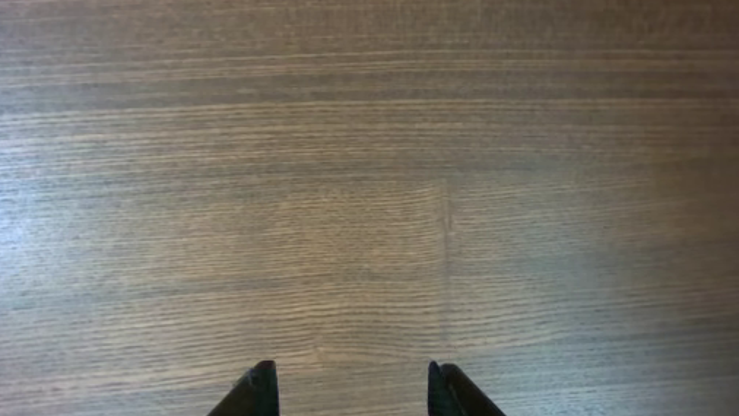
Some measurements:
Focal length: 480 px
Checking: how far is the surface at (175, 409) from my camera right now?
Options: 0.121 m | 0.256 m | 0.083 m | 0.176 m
0.256 m
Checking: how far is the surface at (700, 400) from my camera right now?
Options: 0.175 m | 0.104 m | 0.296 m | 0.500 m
0.296 m
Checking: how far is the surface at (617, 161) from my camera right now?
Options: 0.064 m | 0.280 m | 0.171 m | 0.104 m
0.280 m
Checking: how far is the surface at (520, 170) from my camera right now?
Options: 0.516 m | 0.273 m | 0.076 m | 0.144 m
0.273 m
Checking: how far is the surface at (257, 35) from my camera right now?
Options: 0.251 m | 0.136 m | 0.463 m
0.251 m
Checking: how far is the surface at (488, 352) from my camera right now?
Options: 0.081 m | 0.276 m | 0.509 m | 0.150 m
0.276 m
